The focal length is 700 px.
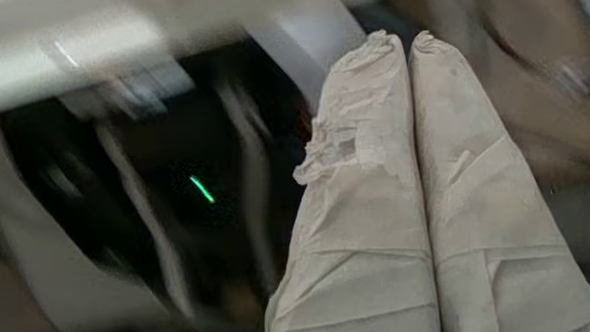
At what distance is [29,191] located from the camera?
2.573ft

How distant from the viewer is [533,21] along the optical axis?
0.884 meters

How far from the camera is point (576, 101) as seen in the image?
3.165ft

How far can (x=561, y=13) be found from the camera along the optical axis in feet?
2.868

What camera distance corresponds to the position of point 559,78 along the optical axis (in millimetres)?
941
